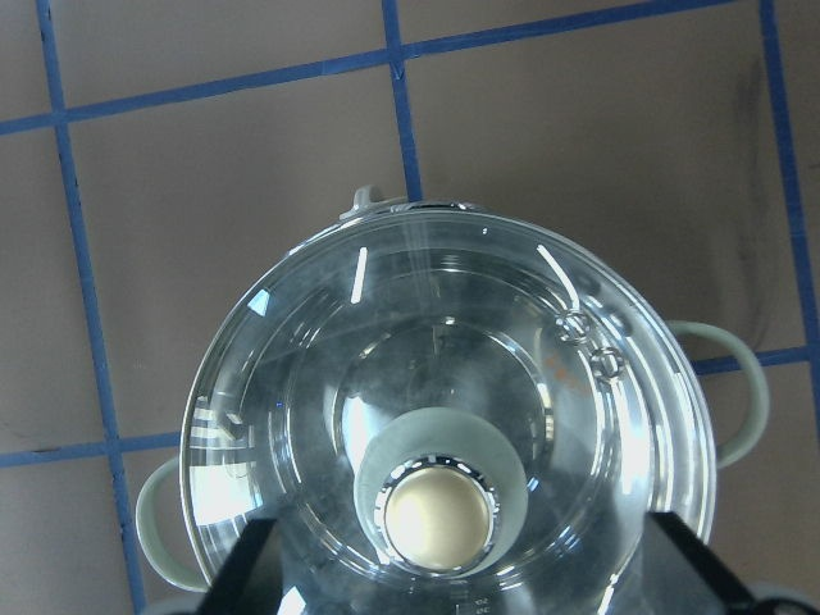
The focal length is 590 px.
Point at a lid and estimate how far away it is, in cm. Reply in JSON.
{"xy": [459, 467], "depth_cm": 21.3}
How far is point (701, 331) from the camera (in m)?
0.282
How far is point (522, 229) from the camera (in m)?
0.265
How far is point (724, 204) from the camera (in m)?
0.387
